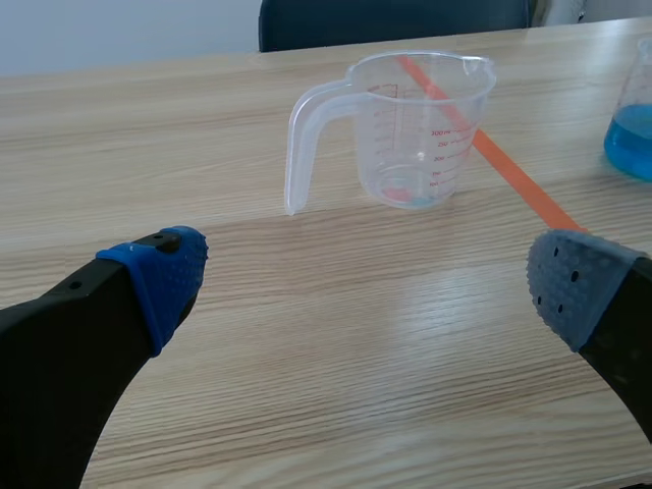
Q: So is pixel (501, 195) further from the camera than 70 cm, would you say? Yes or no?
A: No
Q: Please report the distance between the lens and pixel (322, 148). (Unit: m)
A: ~0.36 m
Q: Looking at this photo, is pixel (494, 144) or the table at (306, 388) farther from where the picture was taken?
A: Pixel (494, 144)
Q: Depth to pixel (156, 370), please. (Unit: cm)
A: ~20 cm
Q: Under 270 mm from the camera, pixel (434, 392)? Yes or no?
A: Yes
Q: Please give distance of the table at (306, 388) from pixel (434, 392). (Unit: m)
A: ~0.06 m
